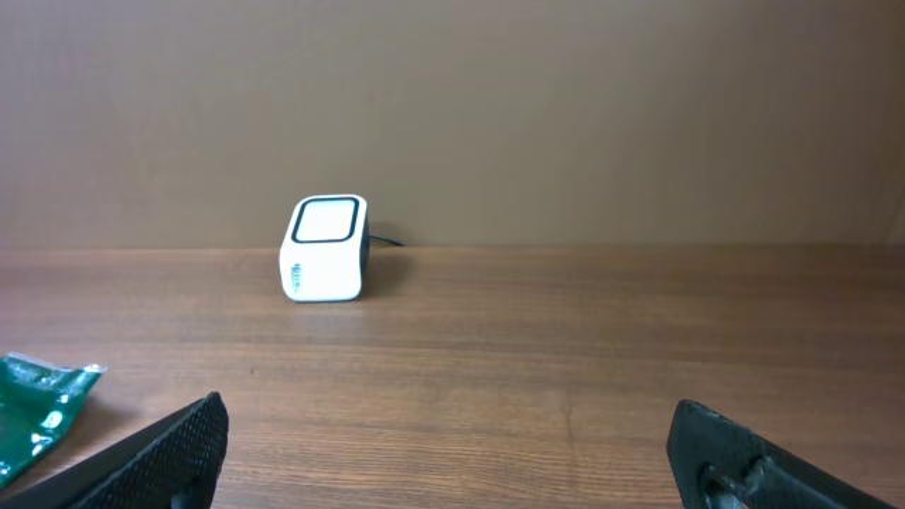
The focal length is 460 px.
end effector to the white barcode scanner at (325, 242) axial: 16 inches.
the white barcode scanner at (325, 242) L/R: Left.
